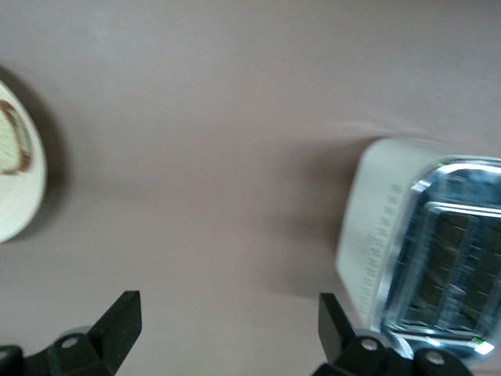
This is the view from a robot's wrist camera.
Question: Starting from the current fingertip position, how should the arm move in the gripper frame to reach the bread at (14,139)? Report lengths in meters. Reply in plain English.
Answer: The three-part move needed to put the fingertips on the bread at (14,139) is 0.317 m to the left, 0.099 m up and 0.268 m forward.

